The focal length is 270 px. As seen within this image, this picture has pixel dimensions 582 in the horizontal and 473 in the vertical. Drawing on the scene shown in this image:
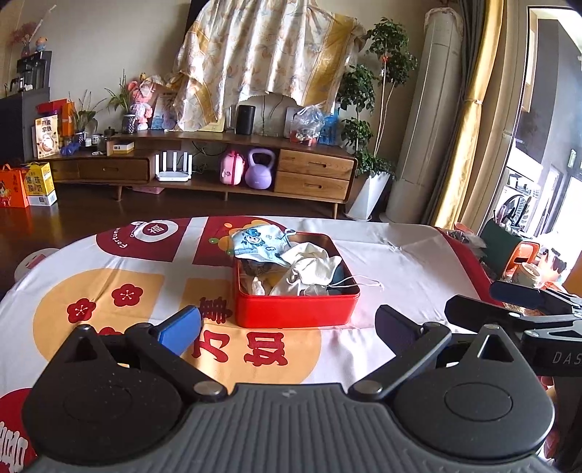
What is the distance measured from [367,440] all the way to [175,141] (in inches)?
75.05

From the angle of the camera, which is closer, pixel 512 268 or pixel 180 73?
pixel 512 268

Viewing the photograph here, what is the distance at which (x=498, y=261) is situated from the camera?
582 mm

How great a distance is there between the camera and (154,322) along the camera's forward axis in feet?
1.127

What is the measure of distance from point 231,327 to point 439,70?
76.61 inches

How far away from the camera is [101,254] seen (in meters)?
0.441

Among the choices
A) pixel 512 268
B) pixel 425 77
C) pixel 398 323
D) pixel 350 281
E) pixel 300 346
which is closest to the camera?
pixel 398 323

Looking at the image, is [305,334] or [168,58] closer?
[305,334]

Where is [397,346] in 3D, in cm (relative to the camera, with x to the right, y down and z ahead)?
(4.9, 4.6, 10.8)

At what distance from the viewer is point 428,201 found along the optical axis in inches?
69.92

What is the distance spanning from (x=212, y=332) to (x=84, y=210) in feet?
5.630

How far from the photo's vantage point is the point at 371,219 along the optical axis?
2044 millimetres

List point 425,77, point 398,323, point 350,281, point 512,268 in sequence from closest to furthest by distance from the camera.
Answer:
point 398,323, point 350,281, point 512,268, point 425,77

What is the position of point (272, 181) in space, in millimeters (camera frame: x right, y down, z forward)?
(-101, -402, 1753)

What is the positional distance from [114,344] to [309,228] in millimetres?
606

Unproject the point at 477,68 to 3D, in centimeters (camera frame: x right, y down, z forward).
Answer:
(120.3, -110.4, 114.2)

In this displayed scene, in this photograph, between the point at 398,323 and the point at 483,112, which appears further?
the point at 483,112

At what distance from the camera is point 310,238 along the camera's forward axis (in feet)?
1.722

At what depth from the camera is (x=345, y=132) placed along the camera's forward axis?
5.917 ft

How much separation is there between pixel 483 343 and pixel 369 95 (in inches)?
73.13

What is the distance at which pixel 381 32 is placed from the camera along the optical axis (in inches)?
50.47

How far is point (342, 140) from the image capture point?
6.122 ft

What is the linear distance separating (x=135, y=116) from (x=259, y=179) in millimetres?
980
